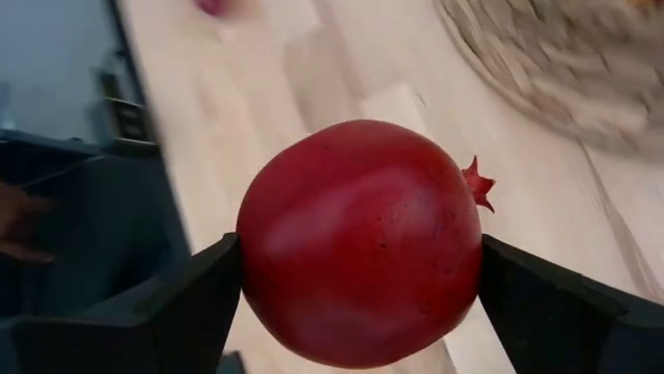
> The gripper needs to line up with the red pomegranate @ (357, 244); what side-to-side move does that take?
Left: 4 millimeters.
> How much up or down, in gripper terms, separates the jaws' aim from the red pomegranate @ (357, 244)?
Up: 15 millimeters.
